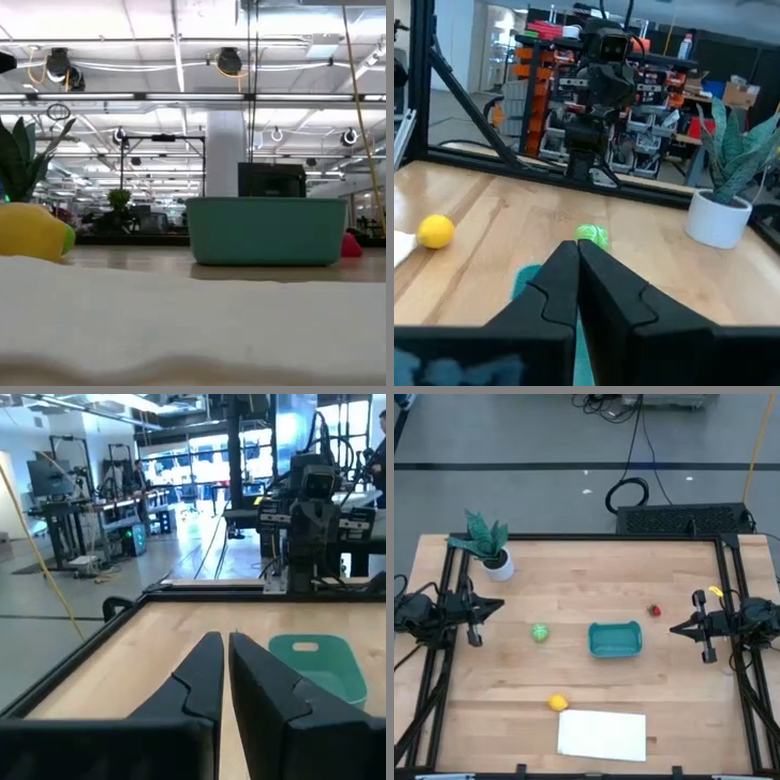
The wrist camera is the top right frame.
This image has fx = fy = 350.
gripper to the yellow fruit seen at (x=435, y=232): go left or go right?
left
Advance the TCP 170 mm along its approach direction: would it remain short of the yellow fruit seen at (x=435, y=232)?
yes
